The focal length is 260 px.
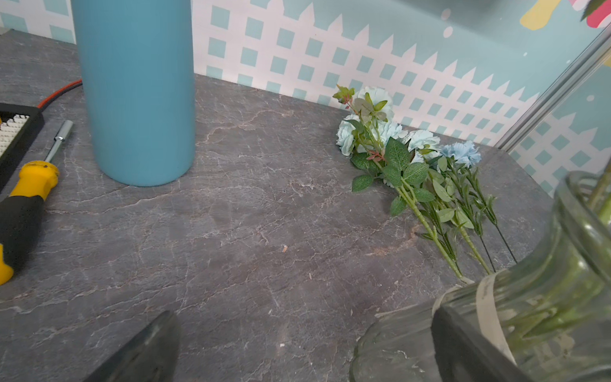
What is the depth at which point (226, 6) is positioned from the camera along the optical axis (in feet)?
1.441

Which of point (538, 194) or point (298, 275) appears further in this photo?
point (538, 194)

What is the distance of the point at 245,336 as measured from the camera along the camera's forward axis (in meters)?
0.232

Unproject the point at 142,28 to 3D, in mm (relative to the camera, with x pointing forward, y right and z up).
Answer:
(185, -118, 111)

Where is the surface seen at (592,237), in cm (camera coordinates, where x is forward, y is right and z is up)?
(9.8, 10.5, -1.6)

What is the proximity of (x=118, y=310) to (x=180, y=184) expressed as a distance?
0.134 m

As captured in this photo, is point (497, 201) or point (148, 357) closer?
point (148, 357)

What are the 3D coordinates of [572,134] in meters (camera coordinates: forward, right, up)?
(0.668, 0.683, 0.137)

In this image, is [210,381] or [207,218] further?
[207,218]

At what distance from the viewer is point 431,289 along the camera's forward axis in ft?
1.105

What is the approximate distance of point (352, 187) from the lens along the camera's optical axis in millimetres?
410

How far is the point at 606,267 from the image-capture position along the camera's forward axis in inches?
3.83

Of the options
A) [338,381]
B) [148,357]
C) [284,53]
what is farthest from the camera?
[284,53]

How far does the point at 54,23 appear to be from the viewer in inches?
16.22

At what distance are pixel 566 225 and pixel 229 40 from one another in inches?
20.64

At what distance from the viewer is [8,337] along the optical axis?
18.3 cm

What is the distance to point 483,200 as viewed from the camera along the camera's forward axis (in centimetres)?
47.7

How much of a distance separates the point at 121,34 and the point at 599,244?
11.08 inches

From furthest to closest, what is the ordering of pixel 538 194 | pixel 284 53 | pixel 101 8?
pixel 538 194, pixel 284 53, pixel 101 8

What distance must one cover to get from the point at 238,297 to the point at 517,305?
0.679ft

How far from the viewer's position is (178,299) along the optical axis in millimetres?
232

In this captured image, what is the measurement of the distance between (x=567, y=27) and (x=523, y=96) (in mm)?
165

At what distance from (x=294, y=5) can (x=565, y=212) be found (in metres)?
0.492
